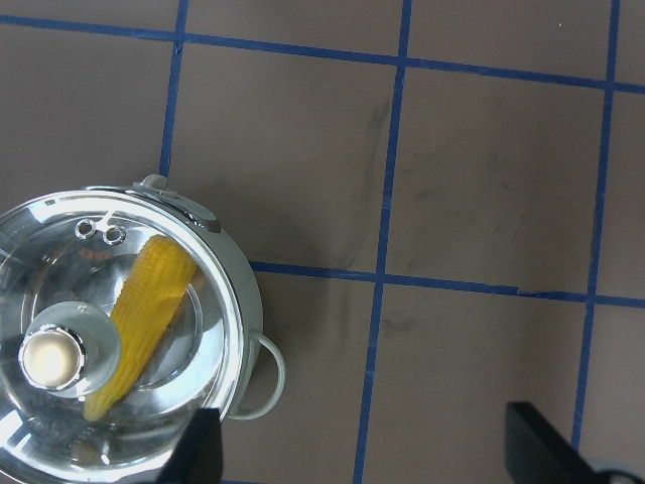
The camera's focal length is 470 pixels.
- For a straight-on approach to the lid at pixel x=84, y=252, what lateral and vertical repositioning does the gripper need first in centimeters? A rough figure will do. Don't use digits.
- left twenty-three centimetres, up two centimetres
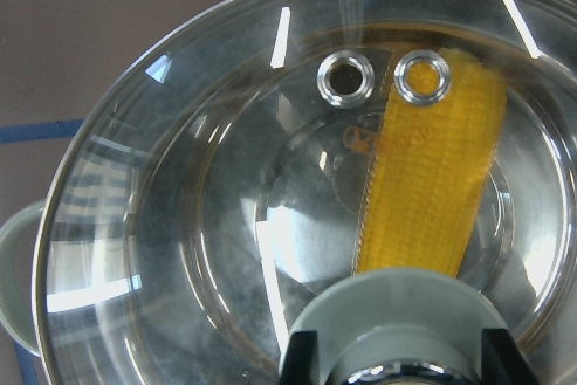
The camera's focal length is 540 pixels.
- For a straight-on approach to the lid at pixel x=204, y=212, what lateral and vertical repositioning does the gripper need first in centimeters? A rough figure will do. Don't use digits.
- left nine centimetres, up two centimetres
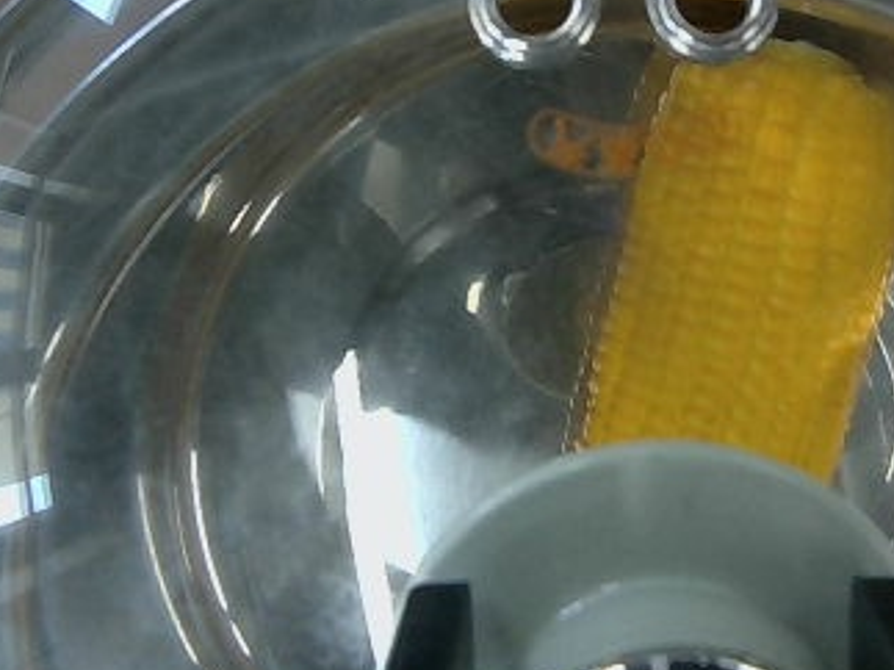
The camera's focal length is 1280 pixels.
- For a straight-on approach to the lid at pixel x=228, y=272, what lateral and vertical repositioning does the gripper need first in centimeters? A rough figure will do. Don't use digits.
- left eight centimetres, up three centimetres
